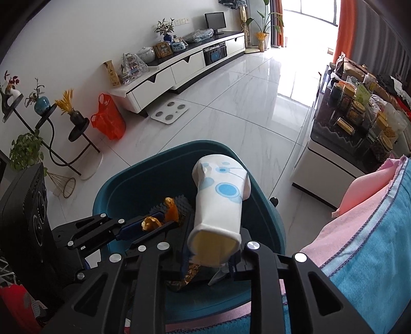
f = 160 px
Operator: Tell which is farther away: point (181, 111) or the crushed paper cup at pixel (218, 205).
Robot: point (181, 111)
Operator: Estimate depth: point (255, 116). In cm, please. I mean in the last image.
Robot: 118.9 centimetres
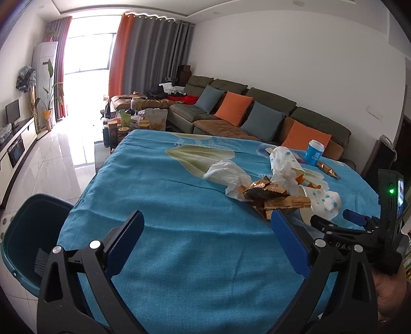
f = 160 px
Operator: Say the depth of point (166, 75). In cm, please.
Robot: 328.2 centimetres
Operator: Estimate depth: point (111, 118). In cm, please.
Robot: 130.9 centimetres
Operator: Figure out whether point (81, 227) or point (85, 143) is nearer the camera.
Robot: point (81, 227)
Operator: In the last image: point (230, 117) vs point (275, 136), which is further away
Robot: point (230, 117)
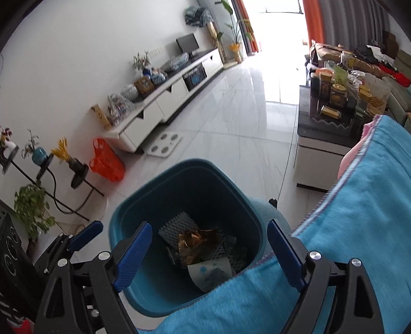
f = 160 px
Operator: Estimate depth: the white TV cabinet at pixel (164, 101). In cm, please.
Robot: 157.4 centimetres
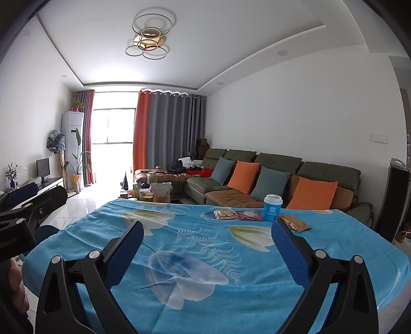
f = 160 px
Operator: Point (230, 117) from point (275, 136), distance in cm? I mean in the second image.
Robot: 62.7 centimetres
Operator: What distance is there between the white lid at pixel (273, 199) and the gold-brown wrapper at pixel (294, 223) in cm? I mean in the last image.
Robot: 10.2 centimetres
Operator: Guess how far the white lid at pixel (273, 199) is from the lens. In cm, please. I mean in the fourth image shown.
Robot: 45.6 centimetres
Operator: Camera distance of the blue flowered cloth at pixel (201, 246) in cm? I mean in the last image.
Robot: 32.7 centimetres
